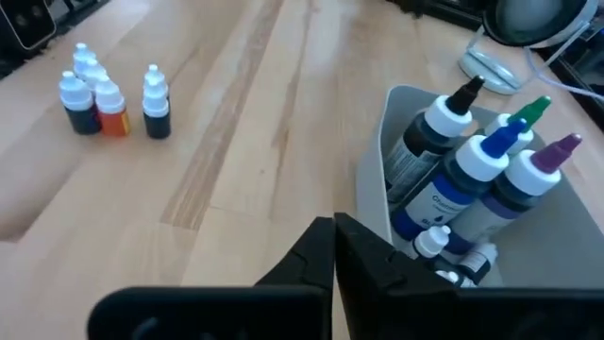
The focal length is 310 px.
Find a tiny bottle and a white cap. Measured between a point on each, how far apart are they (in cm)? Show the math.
Tiny bottle: at (76, 94), depth ≈ 20.6 cm
White cap: at (447, 123), depth ≈ 20.0 cm
Offset across the image ≈ 24.9 cm
Depth offset = 20.6 − 20.0 = 0.6 cm
Straight-line distance = √(offset across the image² + depth offset²) = √(24.9² + 0.6²) = 24.9 cm
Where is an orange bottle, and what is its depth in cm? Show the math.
Location: (109, 98)
Edge pixels: (105, 74), (117, 136)
Size in the image = √((117 − 105)² + (136 − 74)²) = 63 px
True size ≈ 4.7 cm
Distance from the camera = focal length × true size ÷ size in the image = 310 × 4.7 ÷ 63 = 23.1 cm
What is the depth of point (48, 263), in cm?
17.2
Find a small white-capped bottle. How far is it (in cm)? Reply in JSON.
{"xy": [85, 55], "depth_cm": 22.2}
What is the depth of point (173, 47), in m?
0.325
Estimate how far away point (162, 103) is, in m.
0.225
